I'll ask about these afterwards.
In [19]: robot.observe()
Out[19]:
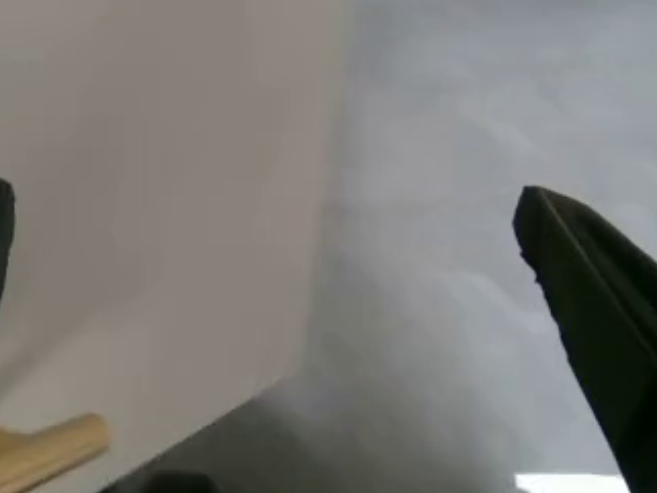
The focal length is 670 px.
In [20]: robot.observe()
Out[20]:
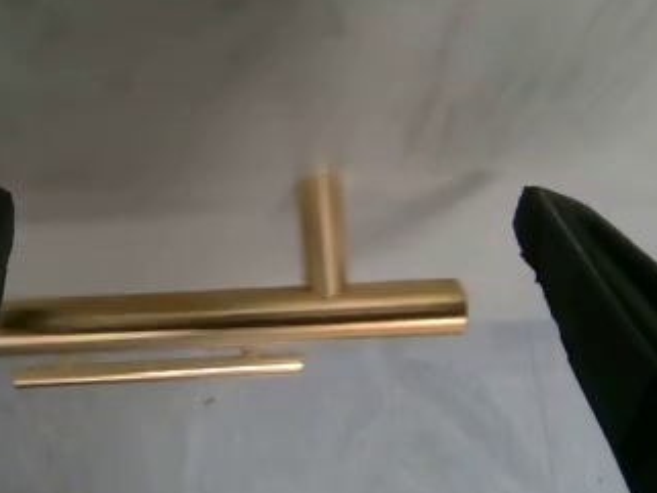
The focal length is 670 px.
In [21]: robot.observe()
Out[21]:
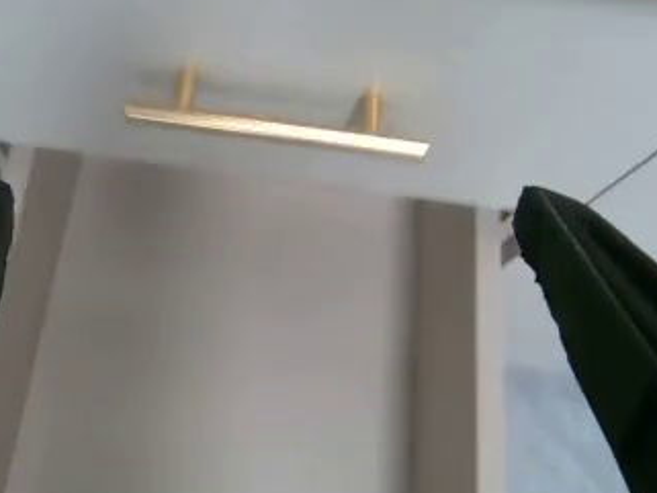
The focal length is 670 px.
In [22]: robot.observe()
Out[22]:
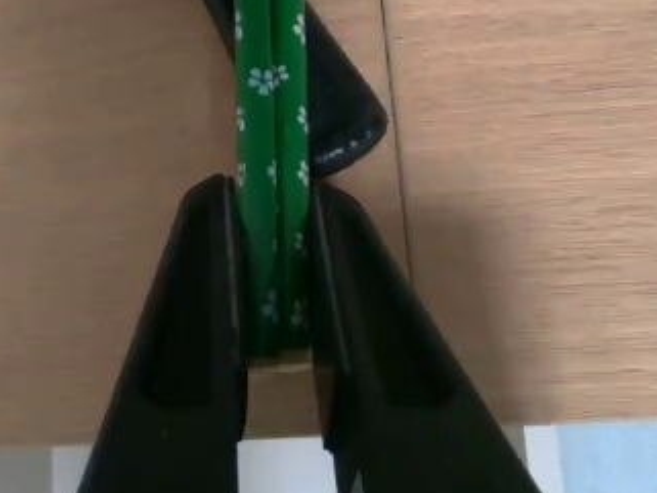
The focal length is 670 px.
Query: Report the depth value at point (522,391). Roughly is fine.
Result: roughly 14 cm
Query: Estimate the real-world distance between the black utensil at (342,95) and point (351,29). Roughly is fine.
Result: roughly 2 cm
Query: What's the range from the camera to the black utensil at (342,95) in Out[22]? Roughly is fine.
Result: roughly 13 cm
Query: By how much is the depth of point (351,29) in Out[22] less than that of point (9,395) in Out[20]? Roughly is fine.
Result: 35 cm
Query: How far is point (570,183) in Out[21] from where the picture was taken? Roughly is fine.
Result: roughly 41 cm
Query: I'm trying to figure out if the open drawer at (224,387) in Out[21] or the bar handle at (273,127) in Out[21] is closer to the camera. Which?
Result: the bar handle
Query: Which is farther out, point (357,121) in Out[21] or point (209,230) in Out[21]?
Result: point (209,230) in Out[21]
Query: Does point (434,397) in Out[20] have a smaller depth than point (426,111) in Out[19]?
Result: yes
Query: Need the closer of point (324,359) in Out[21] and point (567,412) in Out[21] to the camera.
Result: point (324,359) in Out[21]
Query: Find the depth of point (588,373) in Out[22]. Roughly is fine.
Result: roughly 14 cm
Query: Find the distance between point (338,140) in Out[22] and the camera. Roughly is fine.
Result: roughly 13 cm
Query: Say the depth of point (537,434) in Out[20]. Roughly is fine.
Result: roughly 56 cm
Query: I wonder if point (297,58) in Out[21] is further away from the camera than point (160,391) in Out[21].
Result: no
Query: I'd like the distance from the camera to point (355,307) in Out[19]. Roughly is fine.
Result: roughly 71 cm
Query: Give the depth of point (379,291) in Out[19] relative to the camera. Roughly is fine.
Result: roughly 71 cm
